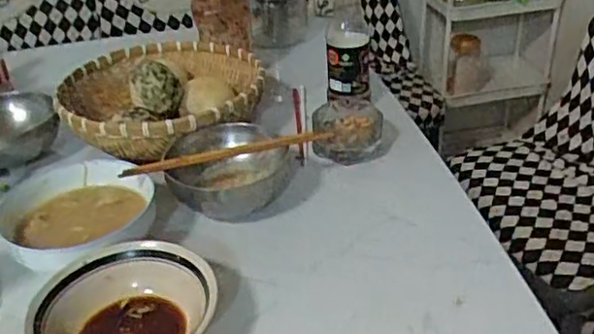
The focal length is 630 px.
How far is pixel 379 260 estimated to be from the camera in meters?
0.691

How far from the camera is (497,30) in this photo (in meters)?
1.907

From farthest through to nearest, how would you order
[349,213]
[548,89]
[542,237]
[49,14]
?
[548,89], [49,14], [542,237], [349,213]

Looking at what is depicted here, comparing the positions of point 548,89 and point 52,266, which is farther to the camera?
point 548,89

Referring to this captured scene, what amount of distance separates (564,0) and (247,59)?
1.292 meters

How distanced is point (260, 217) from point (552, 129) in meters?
0.901

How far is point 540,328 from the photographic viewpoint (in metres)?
0.599

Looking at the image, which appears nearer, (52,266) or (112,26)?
(52,266)

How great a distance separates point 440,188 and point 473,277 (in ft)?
0.582

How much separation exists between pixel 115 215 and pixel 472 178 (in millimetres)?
822

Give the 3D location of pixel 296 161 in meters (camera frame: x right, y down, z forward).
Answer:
(-0.001, -0.007, 0.878)

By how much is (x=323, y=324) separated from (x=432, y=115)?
1166mm

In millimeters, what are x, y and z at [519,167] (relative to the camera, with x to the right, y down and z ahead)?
(472, 1, 1336)

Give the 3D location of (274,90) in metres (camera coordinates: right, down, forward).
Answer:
(-0.045, -0.150, 1.240)

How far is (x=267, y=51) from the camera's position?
1.180 m

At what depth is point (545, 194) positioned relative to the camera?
1.254 m

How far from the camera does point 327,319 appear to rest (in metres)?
0.621

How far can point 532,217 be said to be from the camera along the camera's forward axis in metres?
1.192

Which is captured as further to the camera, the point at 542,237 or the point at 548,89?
the point at 548,89

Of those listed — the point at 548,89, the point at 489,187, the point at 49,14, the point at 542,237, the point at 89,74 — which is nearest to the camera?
the point at 89,74

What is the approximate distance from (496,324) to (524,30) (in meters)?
1.543

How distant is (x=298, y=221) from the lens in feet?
2.494

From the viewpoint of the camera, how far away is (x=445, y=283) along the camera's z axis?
655 mm
